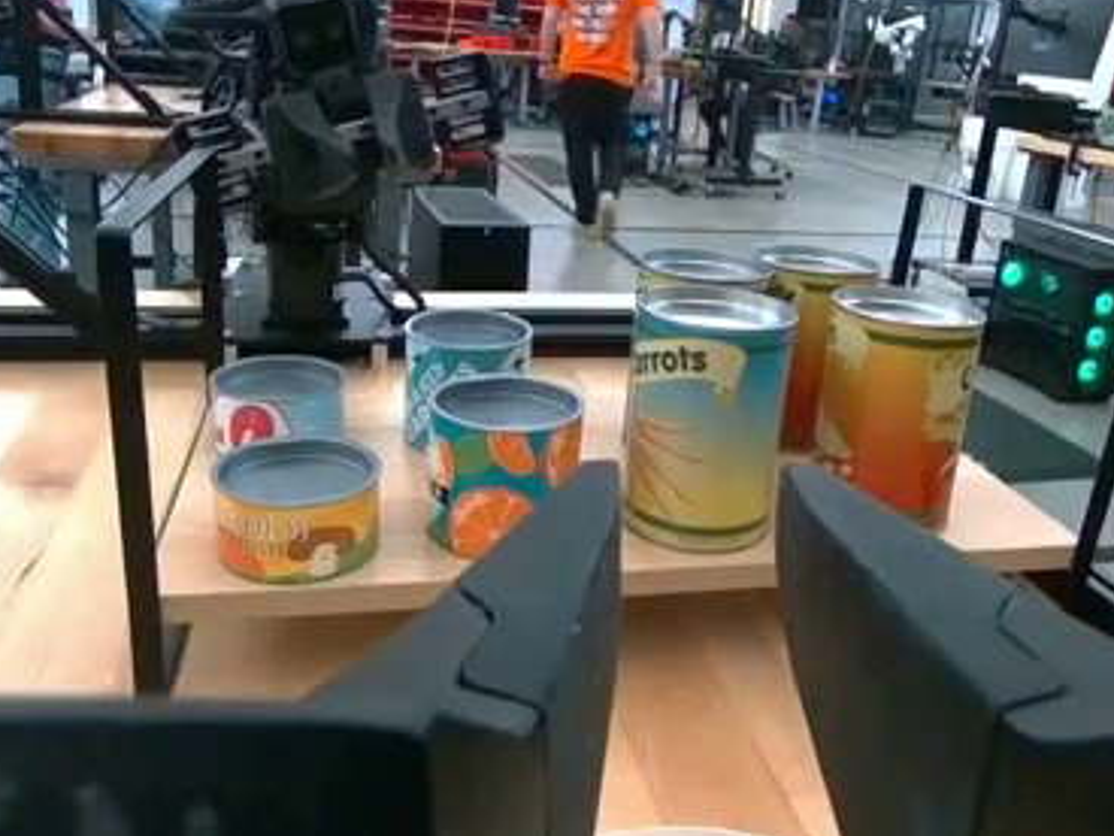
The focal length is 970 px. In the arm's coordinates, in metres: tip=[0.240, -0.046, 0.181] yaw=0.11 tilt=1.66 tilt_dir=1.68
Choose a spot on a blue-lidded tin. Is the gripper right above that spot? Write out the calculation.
Blue-lidded tin: at (273, 392)
Going straight down, the gripper lands: below the picture
Error right in the picture ≈ -0.163 m
Error up in the picture ≈ 0.350 m
Picture right, in the arm's axes = (cos(yaw), sin(yaw)) = (cos(0.11), sin(0.11)) = (0.994, 0.110)
Picture up, in the arm's axes = (-sin(yaw), cos(yaw)) = (-0.110, 0.994)
Move = error right * picture right + error up * picture up = -0.163 * (0.994, 0.110) + 0.350 * (-0.110, 0.994) = (-0.201, 0.330) m
Goal = tip + move = (0.240, -0.046) + (-0.201, 0.330) = (0.039, 0.284) m
Distance to move = sqrt((-0.201)^2 + 0.330^2) = 0.386 m
Lined up (within 0.02 m)? 0.386 >= 0.02, so no
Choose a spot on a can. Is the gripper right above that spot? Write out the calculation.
Can: at (709, 331)
Going straight down, the gripper lands: below the picture
Error right in the picture ≈ 0.035 m
Error up in the picture ≈ 0.275 m
Picture right, in the arm's axes = (cos(yaw), sin(yaw)) = (cos(0.11), sin(0.11)) = (0.994, 0.110)
Picture up, in the arm's axes = (-sin(yaw), cos(yaw)) = (-0.110, 0.994)
Move = error right * picture right + error up * picture up = 0.035 * (0.994, 0.110) + 0.275 * (-0.110, 0.994) = (0.005, 0.277) m
Goal = tip + move = (0.240, -0.046) + (0.005, 0.277) = (0.245, 0.231) m
Distance to move = sqrt(0.005^2 + 0.277^2) = 0.277 m
Lined up (within 0.02 m)? 0.277 >= 0.02, so no
